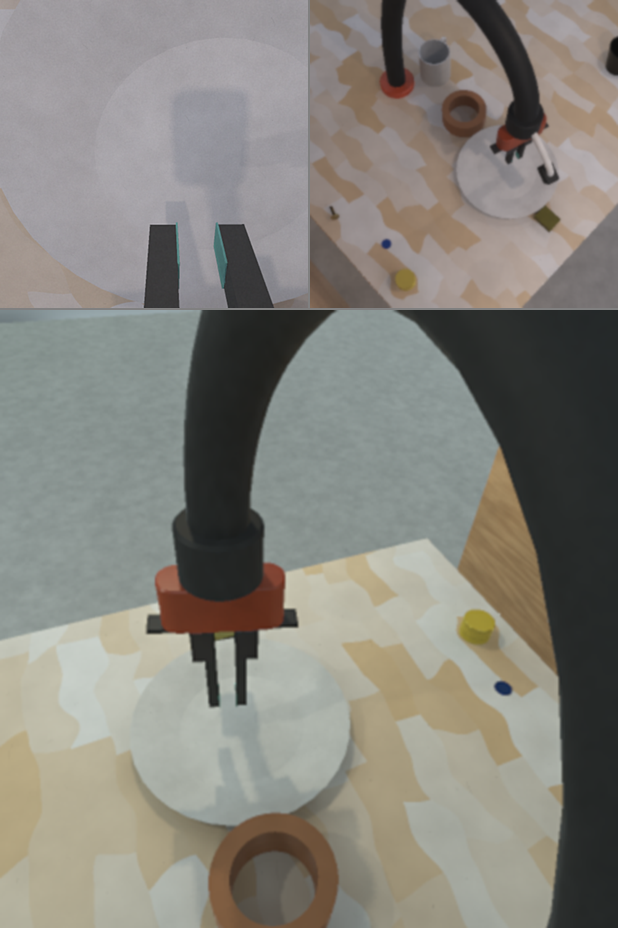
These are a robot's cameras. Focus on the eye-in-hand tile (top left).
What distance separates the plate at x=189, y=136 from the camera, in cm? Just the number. 15.7
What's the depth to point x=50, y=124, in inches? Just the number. 6.0
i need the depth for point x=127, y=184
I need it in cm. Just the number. 17.6
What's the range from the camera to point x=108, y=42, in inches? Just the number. 5.1
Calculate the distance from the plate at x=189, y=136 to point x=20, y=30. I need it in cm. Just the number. 9.4
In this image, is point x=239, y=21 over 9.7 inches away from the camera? No
